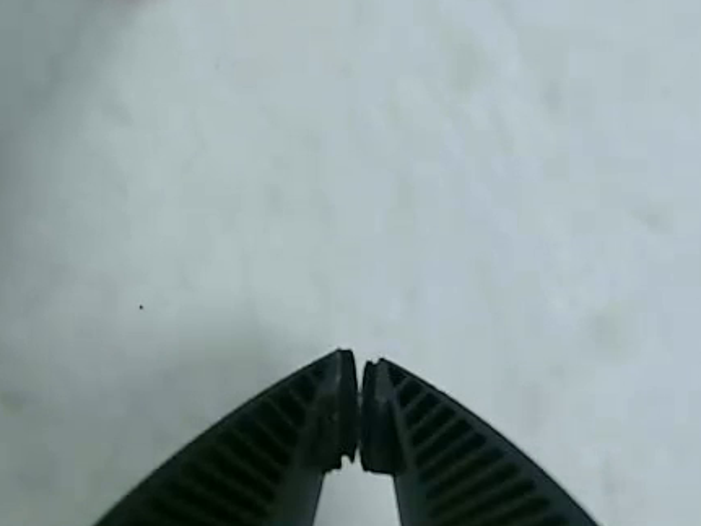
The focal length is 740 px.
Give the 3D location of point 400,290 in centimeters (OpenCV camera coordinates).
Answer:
(1.1, 0.6, 16.3)

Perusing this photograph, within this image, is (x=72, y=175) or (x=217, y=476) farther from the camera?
(x=72, y=175)

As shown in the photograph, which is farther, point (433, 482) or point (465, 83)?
point (465, 83)

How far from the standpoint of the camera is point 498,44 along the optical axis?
0.556ft

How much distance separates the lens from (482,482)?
99mm

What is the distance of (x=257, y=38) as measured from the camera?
17.5 cm

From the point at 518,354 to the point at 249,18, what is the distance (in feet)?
0.33

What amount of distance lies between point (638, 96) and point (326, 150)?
71 millimetres

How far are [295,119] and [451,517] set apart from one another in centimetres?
10.4

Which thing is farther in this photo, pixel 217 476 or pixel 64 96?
pixel 64 96

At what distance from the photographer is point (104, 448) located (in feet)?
0.54

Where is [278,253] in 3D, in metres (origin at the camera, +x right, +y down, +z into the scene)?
(-0.016, -0.002, 0.167)

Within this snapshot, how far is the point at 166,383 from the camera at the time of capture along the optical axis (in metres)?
0.16

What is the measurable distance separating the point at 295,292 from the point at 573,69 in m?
0.08

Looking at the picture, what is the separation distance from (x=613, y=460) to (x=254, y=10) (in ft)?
0.42

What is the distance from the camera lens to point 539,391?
157 mm

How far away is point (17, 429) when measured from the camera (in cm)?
16.6

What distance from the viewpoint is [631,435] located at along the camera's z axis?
0.15 meters

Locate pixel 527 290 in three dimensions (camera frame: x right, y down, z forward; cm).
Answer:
(3.9, 0.6, 16.1)

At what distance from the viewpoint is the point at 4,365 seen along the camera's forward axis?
0.551 ft

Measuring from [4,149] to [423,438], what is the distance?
0.405ft
